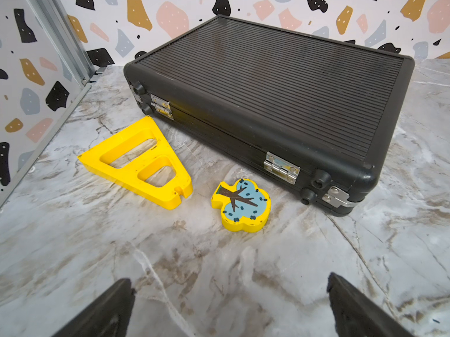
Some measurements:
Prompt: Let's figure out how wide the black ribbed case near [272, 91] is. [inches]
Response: 11.4 in

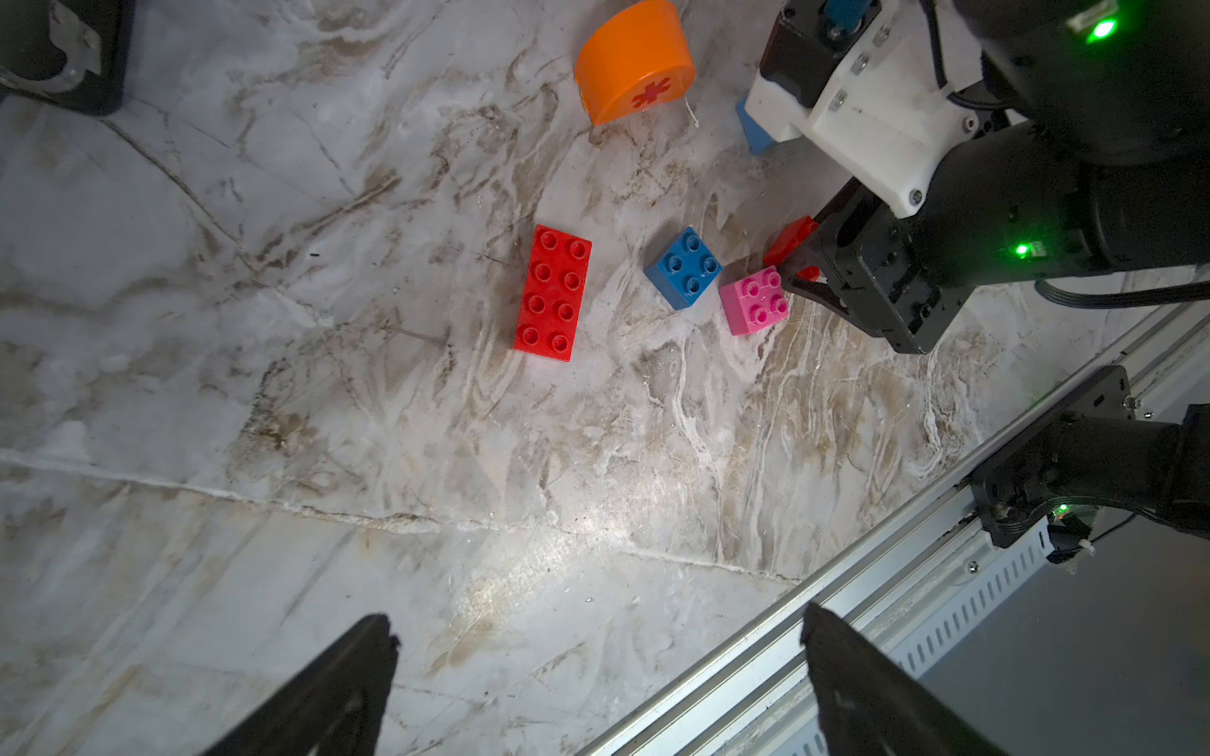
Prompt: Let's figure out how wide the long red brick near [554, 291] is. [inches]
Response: 1.2 in

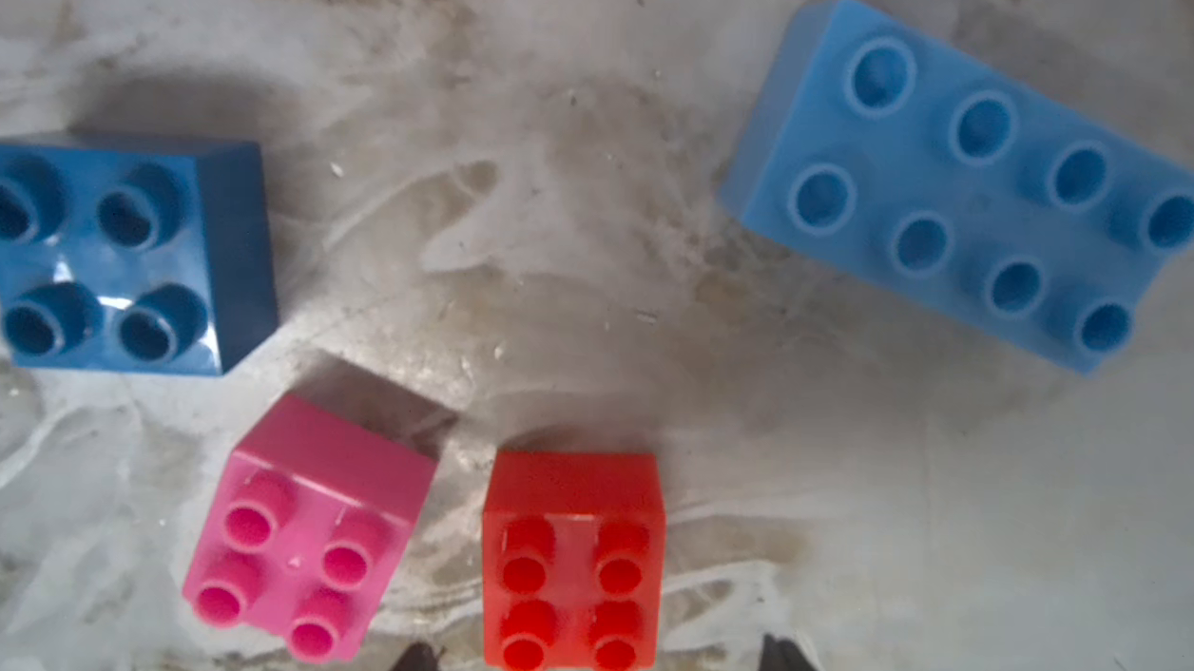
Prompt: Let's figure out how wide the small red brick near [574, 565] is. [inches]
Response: 1.2 in

